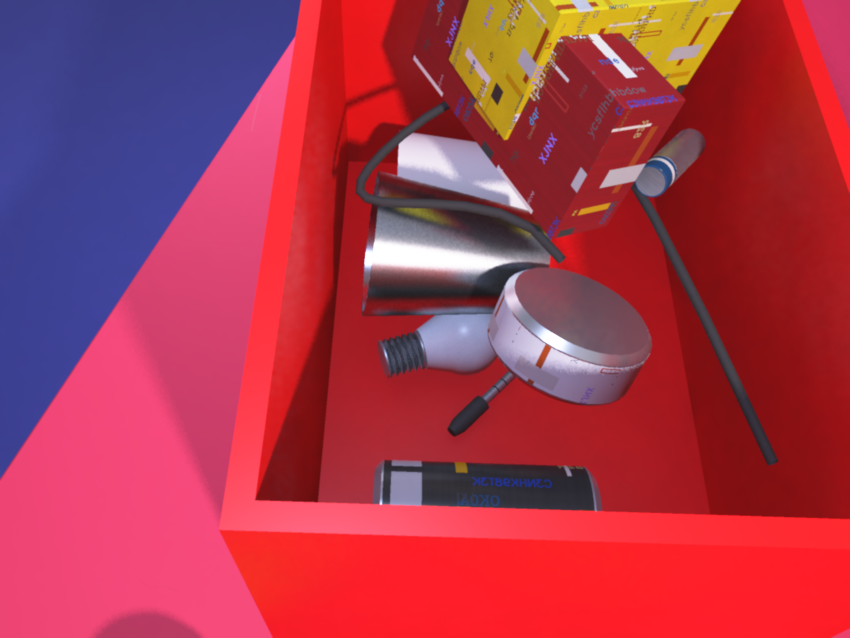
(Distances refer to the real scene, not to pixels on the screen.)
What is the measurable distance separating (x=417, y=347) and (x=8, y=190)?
1.350 metres

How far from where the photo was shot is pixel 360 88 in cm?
59.0

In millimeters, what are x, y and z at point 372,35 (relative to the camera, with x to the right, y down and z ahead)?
(-35, -188, 552)

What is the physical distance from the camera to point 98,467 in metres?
0.509

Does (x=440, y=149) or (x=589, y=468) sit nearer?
(x=589, y=468)

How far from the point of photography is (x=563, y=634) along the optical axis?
0.386 metres

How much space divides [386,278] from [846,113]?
482 mm

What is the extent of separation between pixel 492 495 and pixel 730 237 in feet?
0.688

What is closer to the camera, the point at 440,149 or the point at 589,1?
the point at 589,1

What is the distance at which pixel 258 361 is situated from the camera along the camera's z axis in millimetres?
303

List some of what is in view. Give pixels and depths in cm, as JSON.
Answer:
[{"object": "box", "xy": [562, 121], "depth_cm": 40.0}, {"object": "battery", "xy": [670, 162], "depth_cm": 45.1}]

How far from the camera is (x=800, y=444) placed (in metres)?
0.397

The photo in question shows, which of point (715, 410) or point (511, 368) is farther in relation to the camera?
point (715, 410)

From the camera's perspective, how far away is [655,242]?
0.621 metres

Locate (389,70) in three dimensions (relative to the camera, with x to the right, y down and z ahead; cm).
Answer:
(-2.5, -17.3, 57.6)

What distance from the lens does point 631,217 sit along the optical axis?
24.93 inches

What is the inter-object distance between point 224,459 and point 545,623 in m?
0.236

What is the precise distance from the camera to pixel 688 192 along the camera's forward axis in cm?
56.7
